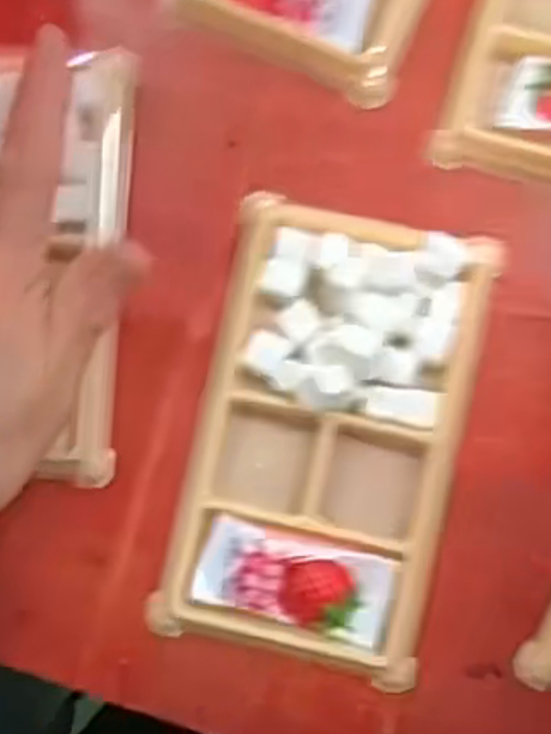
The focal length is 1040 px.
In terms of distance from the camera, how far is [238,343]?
12.57 inches

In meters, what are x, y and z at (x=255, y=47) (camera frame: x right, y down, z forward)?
(-0.006, -0.101, 0.333)

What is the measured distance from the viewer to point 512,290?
0.32m

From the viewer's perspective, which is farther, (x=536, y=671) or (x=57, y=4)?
(x=57, y=4)

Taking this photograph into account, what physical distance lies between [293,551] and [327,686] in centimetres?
4.6

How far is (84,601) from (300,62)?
7.20 inches

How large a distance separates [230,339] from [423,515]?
0.259 feet

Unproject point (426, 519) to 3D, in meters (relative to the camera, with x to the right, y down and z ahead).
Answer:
(0.045, 0.046, 0.312)

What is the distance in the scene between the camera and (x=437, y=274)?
30.8cm

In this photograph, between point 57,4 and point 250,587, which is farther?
point 57,4

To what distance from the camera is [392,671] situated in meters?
0.31

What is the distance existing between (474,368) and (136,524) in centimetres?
11.6

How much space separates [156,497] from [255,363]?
53 millimetres

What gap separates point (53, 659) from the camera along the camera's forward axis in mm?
323

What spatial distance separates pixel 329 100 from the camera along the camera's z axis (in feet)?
1.10

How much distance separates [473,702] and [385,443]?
82 millimetres

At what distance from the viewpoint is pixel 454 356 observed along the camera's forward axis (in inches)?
12.40

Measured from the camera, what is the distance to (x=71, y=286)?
0.30 metres

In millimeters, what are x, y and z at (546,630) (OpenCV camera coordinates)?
(80, 78, 310)

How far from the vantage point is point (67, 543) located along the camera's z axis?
32.5 cm
